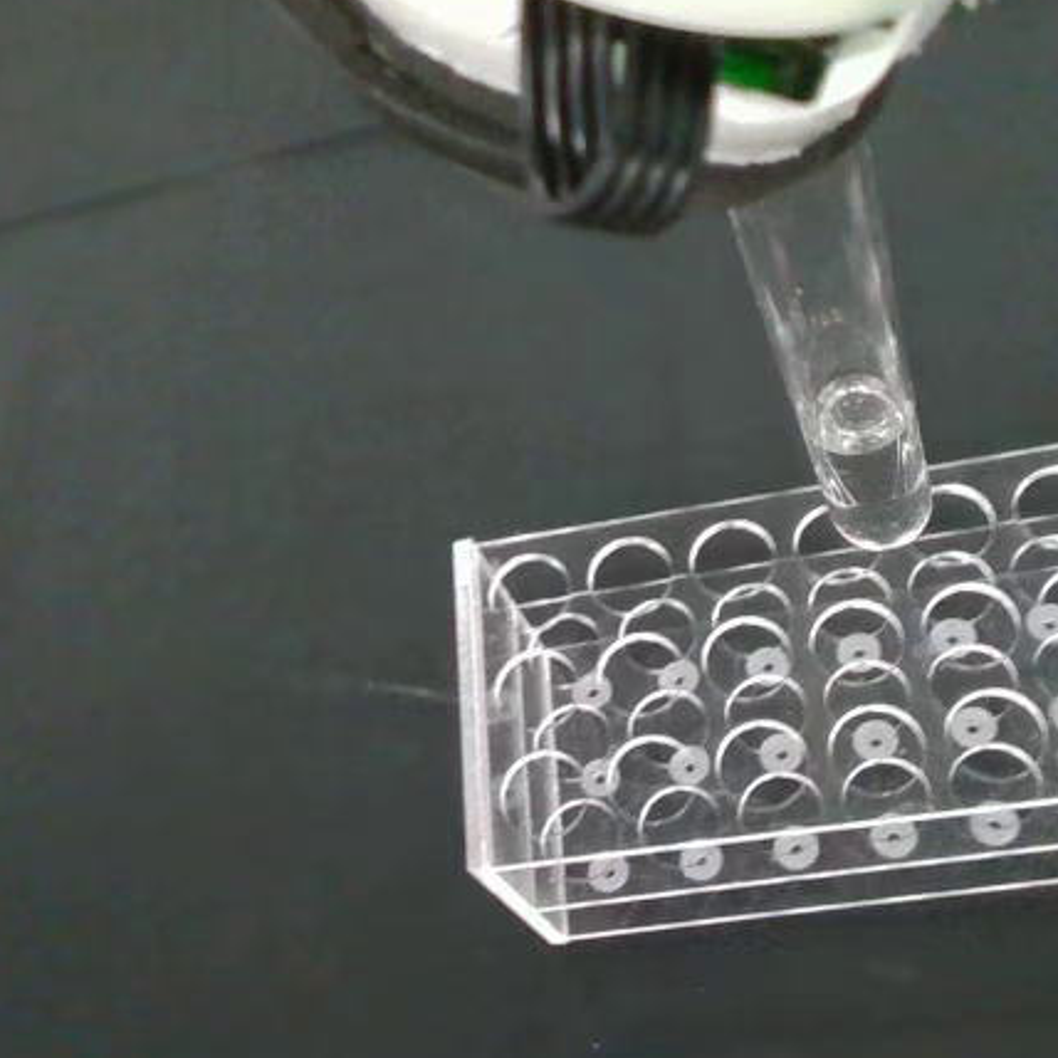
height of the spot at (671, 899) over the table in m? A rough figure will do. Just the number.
0.00
